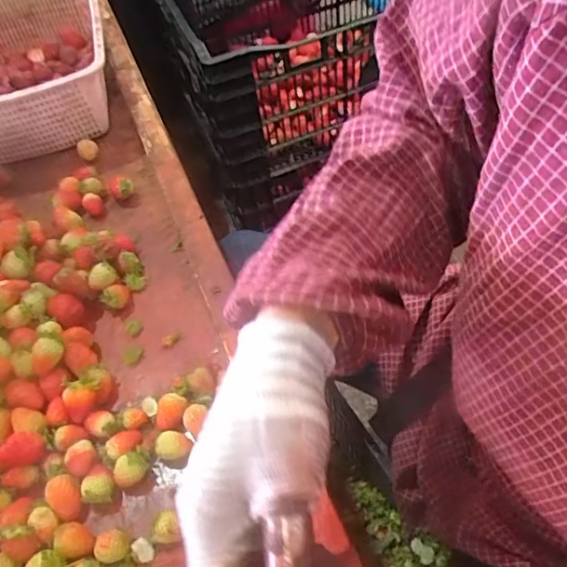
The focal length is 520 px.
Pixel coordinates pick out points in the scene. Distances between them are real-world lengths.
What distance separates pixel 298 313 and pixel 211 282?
0.233 m

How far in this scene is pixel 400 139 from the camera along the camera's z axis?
311 millimetres

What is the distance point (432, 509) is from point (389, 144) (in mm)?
329

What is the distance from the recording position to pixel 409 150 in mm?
312

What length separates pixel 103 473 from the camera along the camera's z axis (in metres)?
0.366

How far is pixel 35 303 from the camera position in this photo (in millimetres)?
461

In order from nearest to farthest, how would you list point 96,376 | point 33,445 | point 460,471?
point 33,445, point 96,376, point 460,471

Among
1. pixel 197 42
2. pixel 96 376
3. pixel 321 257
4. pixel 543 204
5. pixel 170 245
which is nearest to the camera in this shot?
pixel 543 204

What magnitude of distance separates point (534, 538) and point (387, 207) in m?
0.293

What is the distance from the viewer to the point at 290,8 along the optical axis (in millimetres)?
1215

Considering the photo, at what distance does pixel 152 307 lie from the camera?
0.485 meters

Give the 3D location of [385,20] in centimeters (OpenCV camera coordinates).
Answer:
(6.2, -15.4, 34.0)

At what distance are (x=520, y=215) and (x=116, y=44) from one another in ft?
2.289

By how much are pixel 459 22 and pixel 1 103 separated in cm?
49.9

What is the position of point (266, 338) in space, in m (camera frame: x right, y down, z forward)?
(-0.008, 0.028, 0.244)

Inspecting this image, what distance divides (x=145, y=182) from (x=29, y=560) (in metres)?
0.409

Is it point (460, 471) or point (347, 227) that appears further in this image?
point (460, 471)

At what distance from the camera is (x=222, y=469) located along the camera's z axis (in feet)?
0.695

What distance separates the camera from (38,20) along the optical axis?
0.803m

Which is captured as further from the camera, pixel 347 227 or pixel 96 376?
pixel 96 376

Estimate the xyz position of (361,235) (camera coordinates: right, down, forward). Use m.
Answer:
(0.043, -0.024, 0.293)

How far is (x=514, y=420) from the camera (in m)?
0.297

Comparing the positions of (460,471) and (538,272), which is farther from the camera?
(460,471)
